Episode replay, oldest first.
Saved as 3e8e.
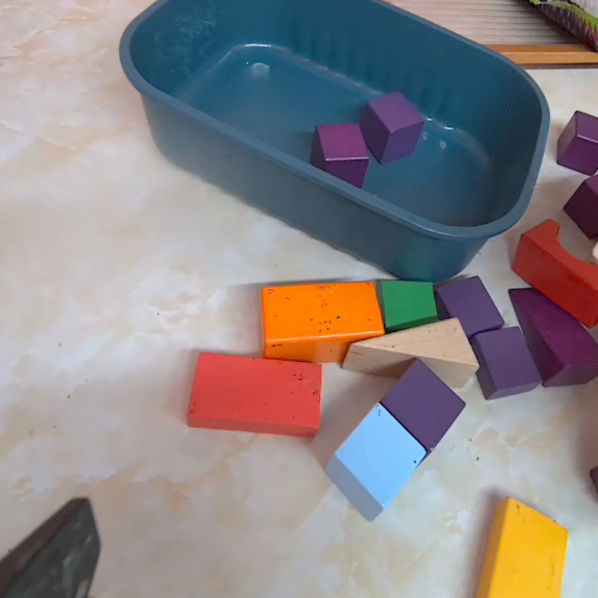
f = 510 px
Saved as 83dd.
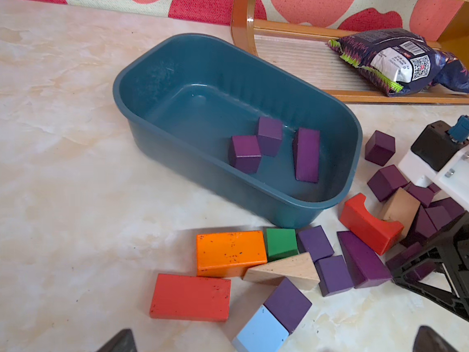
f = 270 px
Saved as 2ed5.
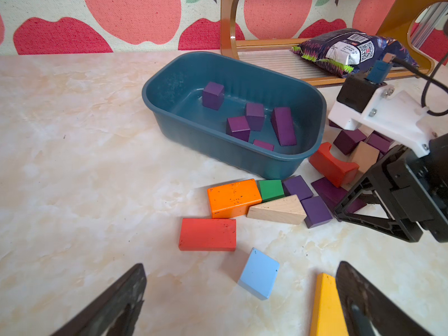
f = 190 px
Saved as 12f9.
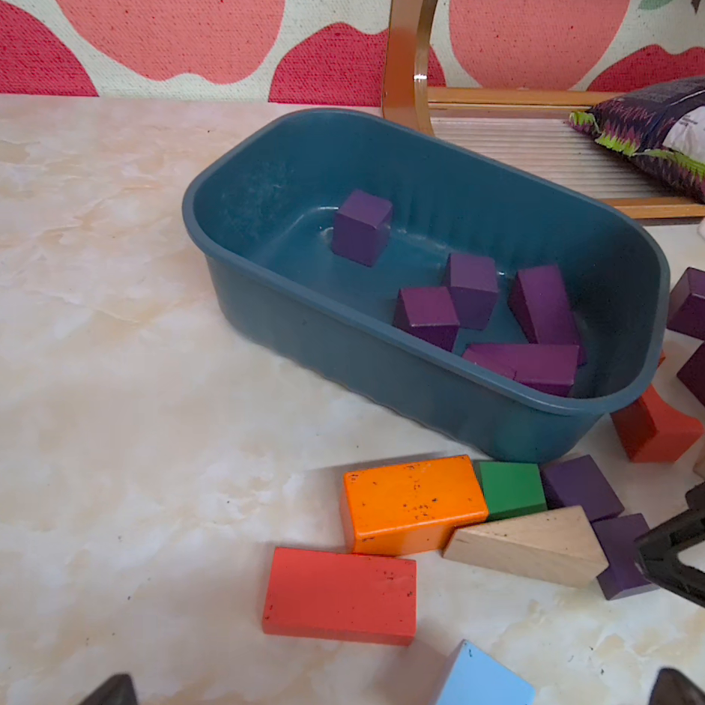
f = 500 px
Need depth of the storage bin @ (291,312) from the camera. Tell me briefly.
Close to 0.240 m.
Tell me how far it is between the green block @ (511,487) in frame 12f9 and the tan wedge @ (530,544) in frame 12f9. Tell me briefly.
Just about 0.036 m.
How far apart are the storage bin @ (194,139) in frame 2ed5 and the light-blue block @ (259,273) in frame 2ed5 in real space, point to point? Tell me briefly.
Roughly 0.167 m.
